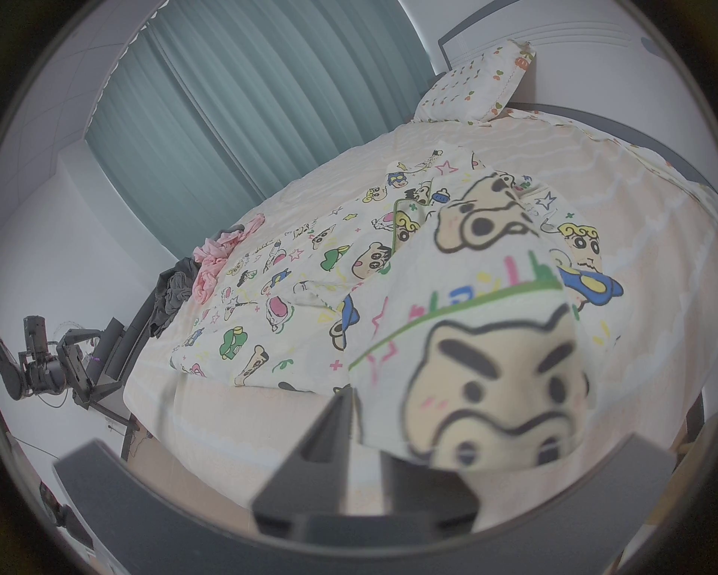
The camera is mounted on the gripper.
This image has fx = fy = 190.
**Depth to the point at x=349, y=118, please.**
That's 113 cm.

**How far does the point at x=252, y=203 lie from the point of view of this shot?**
Roughly 155 cm from the viewpoint.

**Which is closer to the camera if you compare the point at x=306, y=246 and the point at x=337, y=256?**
The point at x=337, y=256 is nearer the lens.

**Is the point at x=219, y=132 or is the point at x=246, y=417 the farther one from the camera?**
The farther one is the point at x=219, y=132.

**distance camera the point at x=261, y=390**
About 16 cm from the camera.

